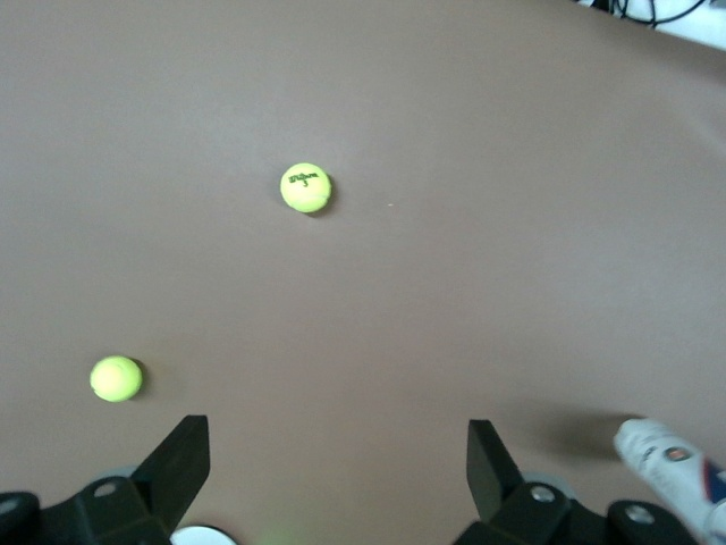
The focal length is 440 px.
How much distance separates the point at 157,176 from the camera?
2.253ft

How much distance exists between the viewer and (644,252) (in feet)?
2.051

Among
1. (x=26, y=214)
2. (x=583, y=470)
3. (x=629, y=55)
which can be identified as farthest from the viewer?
(x=26, y=214)

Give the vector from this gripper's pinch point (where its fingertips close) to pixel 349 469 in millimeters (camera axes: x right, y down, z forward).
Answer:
(-16, 240, 527)

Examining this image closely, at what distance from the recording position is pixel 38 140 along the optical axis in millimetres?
702

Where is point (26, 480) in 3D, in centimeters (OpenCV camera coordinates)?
(-58.4, 34.9, 75.1)

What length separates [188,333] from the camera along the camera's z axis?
0.701 m

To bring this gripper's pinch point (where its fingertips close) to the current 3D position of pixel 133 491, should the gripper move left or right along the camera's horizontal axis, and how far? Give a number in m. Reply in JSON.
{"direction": "left", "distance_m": 0.048}

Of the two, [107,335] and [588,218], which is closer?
[588,218]

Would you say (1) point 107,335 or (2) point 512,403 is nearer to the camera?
(2) point 512,403

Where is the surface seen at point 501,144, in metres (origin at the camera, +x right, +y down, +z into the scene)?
(0.196, -0.192, 0.633)

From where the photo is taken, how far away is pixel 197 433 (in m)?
0.142

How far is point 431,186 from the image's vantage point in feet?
2.123

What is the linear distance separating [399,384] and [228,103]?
0.502 m

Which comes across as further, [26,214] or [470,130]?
[26,214]

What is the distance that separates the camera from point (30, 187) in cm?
70.9

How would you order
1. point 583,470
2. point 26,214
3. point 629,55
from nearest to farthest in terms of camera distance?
point 629,55 < point 583,470 < point 26,214

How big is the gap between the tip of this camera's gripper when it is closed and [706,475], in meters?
0.525

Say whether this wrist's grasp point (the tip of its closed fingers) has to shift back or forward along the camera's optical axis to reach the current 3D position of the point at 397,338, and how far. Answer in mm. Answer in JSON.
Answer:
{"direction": "forward", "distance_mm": 504}

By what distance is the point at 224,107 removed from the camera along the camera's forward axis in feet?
2.194

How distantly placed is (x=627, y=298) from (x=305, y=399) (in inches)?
19.83

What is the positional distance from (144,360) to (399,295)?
16.86 inches

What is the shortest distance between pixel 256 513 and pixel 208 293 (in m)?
0.368

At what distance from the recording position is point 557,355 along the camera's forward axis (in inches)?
25.49

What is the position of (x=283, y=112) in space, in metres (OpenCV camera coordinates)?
(-0.126, -0.248, 0.661)

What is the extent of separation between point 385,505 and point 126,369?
457mm

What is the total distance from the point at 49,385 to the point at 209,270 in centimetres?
34.7
